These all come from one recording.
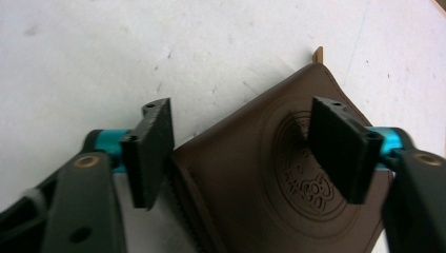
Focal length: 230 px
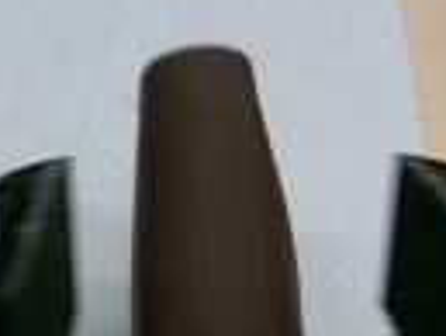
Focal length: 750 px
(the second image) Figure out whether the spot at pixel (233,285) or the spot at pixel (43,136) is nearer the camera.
spot at pixel (233,285)

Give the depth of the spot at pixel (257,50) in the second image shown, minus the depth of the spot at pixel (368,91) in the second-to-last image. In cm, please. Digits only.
14.1

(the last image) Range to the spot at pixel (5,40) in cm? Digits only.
31.2

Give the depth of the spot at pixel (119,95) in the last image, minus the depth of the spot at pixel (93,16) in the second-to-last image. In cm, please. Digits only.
18.3

